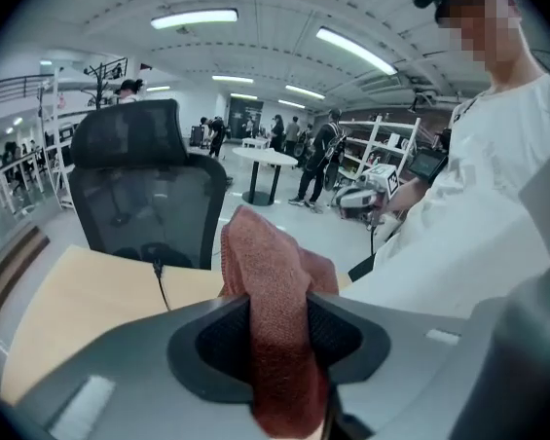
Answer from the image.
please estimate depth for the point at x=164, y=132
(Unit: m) 0.24 meters.
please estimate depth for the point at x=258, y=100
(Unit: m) 4.11 meters.
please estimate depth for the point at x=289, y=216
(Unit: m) 2.15 meters.
